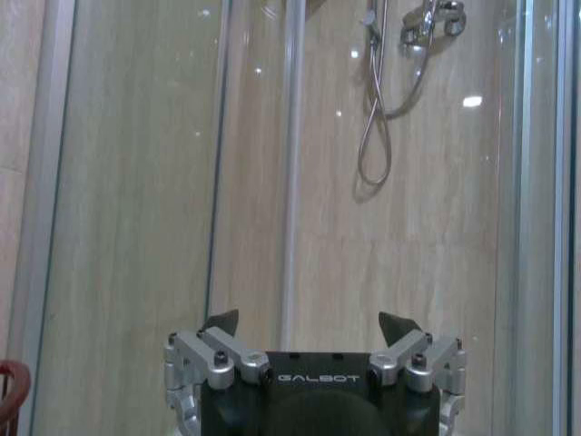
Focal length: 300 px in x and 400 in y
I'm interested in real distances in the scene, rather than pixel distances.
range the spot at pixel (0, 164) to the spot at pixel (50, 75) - 0.156 m
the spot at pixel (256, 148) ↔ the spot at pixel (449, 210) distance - 0.712 m
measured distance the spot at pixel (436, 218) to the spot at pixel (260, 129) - 0.688 m
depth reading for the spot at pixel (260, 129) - 1.153 m
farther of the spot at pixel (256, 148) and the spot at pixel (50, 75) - The spot at pixel (256, 148)
